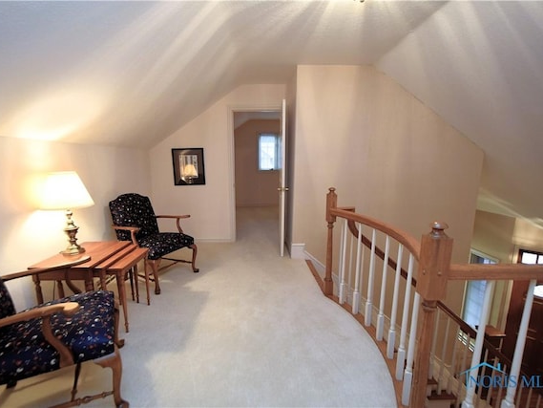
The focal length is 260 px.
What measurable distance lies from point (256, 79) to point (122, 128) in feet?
6.26

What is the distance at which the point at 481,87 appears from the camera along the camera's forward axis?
2.23 meters

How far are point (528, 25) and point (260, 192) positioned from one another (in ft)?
19.4

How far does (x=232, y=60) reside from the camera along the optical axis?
2703 millimetres

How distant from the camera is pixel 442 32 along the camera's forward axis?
2.06 metres

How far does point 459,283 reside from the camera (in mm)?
3468

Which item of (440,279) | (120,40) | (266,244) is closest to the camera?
(440,279)

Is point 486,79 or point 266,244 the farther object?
point 266,244

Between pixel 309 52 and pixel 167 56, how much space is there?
1520mm

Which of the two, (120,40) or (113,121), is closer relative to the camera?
(120,40)

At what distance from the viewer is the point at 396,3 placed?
1.90 meters

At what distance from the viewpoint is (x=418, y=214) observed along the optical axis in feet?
11.0

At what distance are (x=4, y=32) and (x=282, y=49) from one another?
2182 millimetres

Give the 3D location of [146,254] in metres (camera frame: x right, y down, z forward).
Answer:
(-1.10, 0.44, 2.20)

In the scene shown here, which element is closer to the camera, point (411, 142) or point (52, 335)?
point (52, 335)

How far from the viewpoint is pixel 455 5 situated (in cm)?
183

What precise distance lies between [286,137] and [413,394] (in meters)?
3.25

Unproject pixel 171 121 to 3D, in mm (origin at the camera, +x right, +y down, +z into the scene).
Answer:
(-1307, -1065, 3256)

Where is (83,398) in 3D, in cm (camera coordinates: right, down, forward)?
(-95, 98, 125)

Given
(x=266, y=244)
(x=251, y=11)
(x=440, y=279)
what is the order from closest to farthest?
1. (x=440, y=279)
2. (x=251, y=11)
3. (x=266, y=244)

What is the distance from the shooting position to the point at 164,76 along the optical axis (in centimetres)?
214

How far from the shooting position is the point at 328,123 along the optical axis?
3265mm

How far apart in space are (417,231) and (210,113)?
10.9ft
